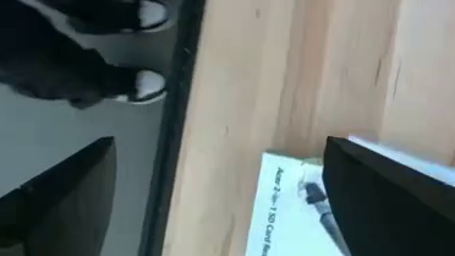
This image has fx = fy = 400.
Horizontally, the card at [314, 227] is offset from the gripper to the right.
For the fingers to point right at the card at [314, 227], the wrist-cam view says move down.
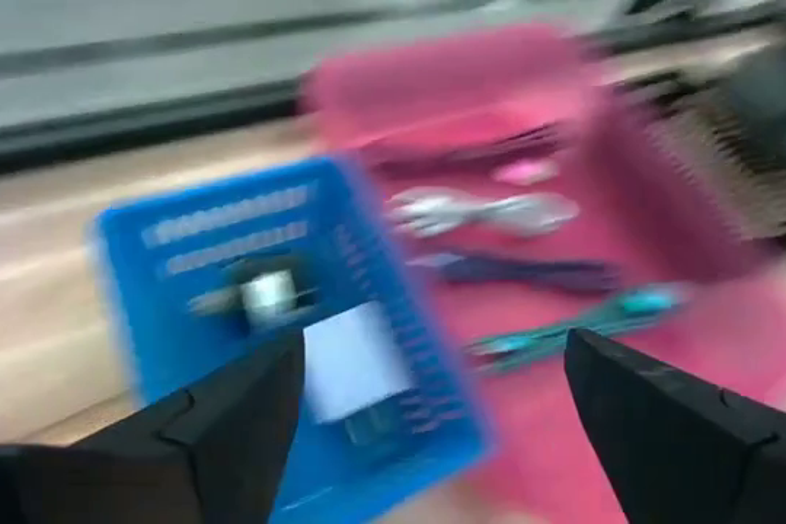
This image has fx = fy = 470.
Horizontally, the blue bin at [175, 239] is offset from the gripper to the left.
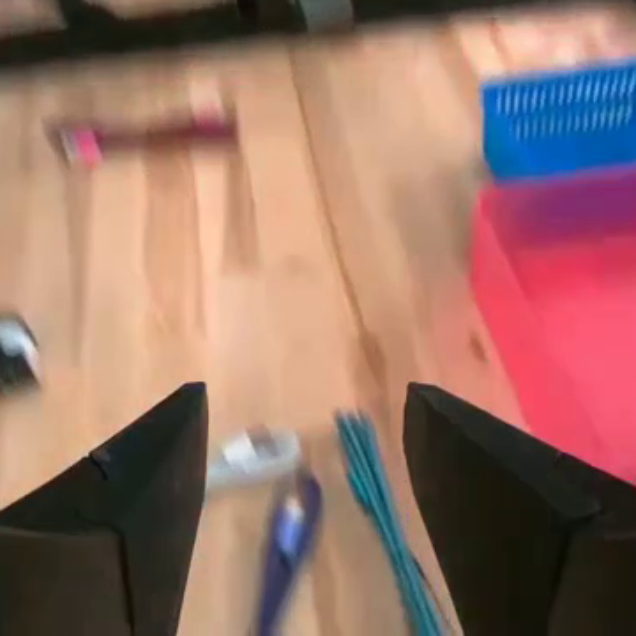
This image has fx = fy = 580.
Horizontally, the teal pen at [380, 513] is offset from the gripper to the right.
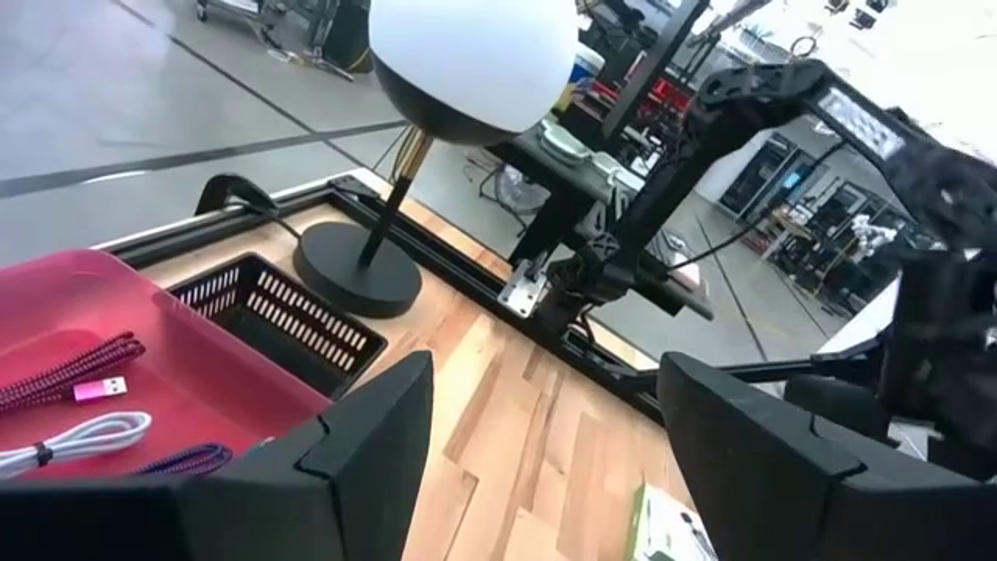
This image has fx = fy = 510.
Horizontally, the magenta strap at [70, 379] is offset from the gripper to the left.
